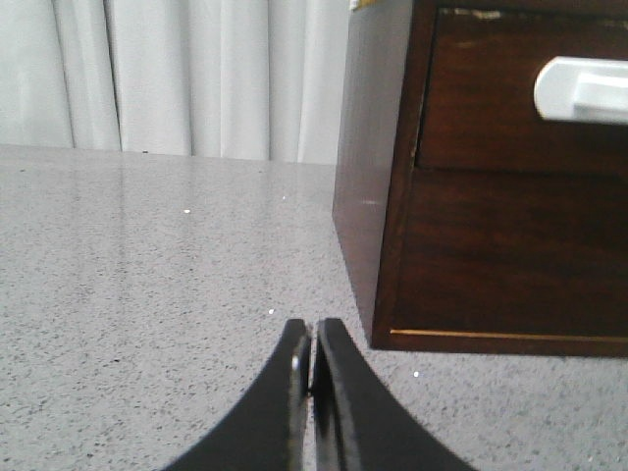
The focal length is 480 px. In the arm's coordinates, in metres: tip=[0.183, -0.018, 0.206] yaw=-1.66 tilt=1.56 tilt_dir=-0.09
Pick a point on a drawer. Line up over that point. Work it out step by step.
Drawer: at (483, 123)
Going straight down, the gripper lands: below the image
Gap right in the image ≈ 0.092 m
Gap up in the image ≈ 0.166 m
Image right, in the arm's axes = (cos(yaw), sin(yaw)) = (cos(-1.66), sin(-1.66)) = (-0.089, -0.996)
Image up, in the arm's axes = (-sin(yaw), cos(yaw)) = (0.996, -0.089)
Move = gap right × image right + gap up × image up = 0.092 × (-0.089, -0.996) + 0.166 × (0.996, -0.089) = (0.157, -0.106) m
Target = tip + move = (0.183, -0.018) + (0.157, -0.106) = (0.340, -0.124) m
Length of the move = √(0.157² + (-0.106)²) = 0.189 m
Lined up already (within 0.02 m)? 0.189 ≥ 0.02, so no
